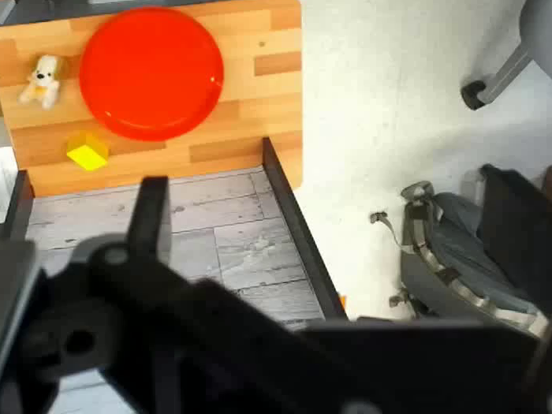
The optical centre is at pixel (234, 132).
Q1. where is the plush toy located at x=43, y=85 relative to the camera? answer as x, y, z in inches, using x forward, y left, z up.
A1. 27.6, 9.0, 2.2

